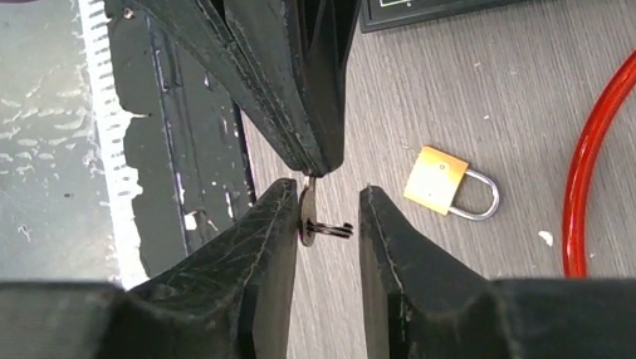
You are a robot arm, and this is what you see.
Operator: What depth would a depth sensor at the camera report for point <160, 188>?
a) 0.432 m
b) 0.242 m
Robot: a
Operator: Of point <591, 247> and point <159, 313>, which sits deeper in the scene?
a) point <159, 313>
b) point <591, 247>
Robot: b
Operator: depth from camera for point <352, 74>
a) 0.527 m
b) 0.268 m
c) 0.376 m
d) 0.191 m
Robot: c
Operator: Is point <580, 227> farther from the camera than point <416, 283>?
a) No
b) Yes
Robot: b
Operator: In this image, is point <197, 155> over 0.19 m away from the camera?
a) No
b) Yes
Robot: b
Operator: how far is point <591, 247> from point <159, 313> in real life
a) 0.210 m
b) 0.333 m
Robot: b
